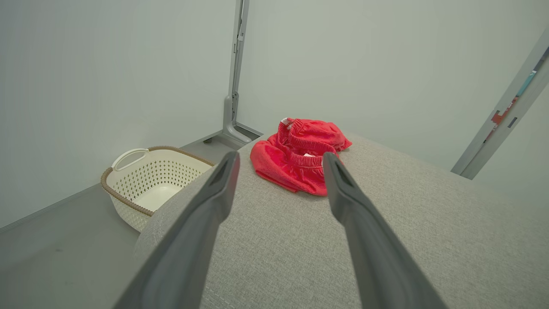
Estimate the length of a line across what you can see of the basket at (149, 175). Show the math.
True size ≈ 23.8 cm
Edges: (115, 207), (179, 149)
Size in pixels = √((179 - 115)² + (207 - 149)²) = 86 px
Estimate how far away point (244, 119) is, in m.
1.09
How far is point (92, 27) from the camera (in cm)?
44.9
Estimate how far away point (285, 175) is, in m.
0.30
